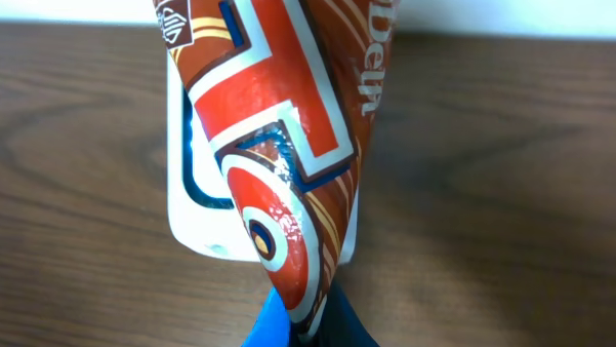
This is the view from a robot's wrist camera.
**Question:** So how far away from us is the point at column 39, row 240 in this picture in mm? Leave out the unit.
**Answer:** 218

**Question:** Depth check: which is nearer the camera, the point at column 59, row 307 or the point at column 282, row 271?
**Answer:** point at column 282, row 271

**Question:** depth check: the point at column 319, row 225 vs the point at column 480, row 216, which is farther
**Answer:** point at column 480, row 216

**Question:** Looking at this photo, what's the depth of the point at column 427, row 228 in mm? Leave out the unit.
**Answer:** 208

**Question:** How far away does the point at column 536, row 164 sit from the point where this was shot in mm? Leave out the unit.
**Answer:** 215

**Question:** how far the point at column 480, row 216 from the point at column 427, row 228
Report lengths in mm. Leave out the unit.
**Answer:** 33

